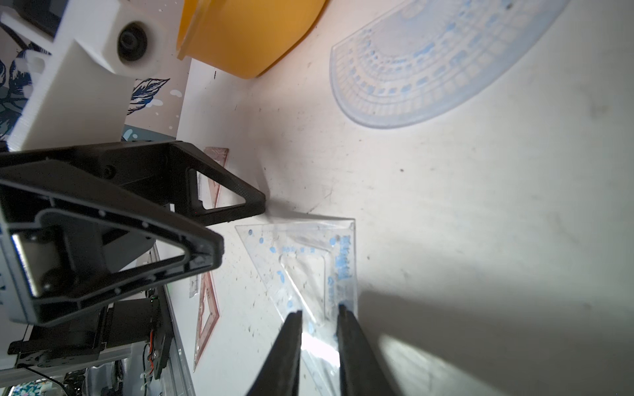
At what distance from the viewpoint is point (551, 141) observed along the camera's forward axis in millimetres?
60

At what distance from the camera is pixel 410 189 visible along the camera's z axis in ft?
0.28

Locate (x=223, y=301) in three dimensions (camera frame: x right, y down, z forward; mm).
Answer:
(-84, 88, 199)

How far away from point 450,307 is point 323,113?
108 millimetres

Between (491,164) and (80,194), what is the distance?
0.471 feet

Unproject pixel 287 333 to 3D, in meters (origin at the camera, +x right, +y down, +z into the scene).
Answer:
(-0.010, 0.044, 0.077)

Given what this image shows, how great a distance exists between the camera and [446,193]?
3.03 inches

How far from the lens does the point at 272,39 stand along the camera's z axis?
16.0cm

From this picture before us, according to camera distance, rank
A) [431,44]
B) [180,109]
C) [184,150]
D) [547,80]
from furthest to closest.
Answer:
[180,109], [184,150], [431,44], [547,80]

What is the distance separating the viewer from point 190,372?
234mm

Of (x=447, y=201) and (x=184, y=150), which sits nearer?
(x=447, y=201)

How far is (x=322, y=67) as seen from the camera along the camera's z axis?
0.462ft

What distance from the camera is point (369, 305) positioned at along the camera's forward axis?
9.4 centimetres

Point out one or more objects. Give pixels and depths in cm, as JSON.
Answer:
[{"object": "set square", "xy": [343, 271], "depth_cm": 10.5}, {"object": "box", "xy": [247, 37], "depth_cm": 15.7}]

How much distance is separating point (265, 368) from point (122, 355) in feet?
1.41

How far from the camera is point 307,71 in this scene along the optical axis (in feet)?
0.50

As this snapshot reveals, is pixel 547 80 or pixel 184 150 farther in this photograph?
pixel 184 150

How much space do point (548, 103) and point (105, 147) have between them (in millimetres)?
184
